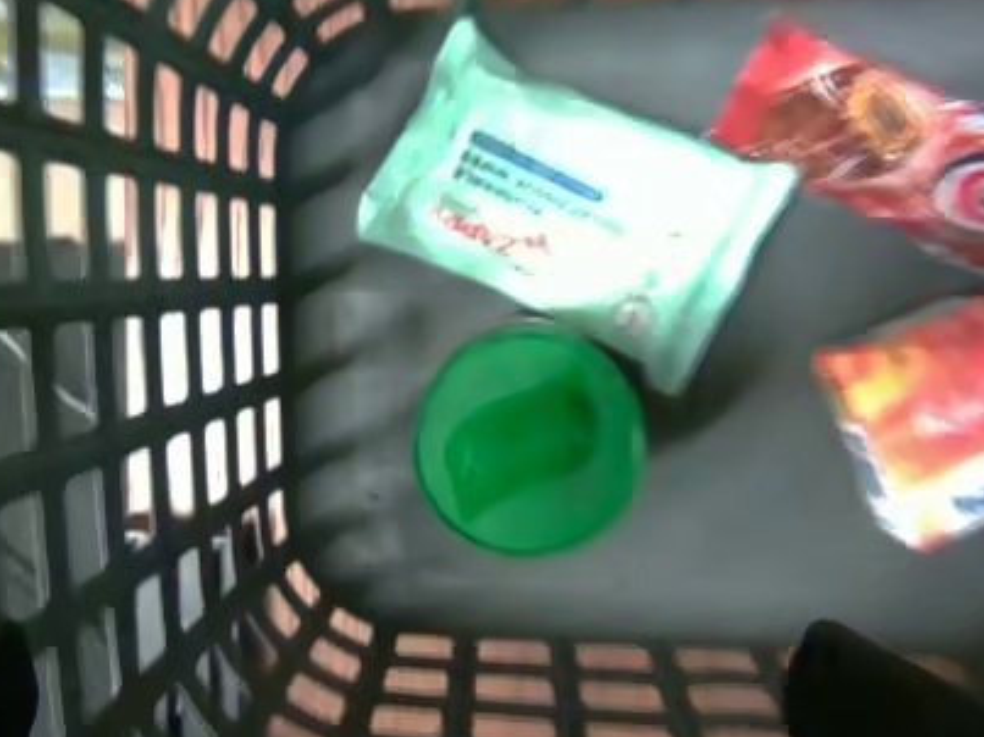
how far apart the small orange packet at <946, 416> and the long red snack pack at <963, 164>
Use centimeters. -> Close to 8.4 centimeters.
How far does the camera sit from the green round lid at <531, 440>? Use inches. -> 8.7 inches.
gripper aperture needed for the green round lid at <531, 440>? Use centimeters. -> Roughly 6.4 centimeters.
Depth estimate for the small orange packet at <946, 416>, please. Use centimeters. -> 25.8 centimeters from the camera.
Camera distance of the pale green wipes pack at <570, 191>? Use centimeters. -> Somewhere near 26.6 centimeters.
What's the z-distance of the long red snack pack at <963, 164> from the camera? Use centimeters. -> It's 26.0 centimeters away.
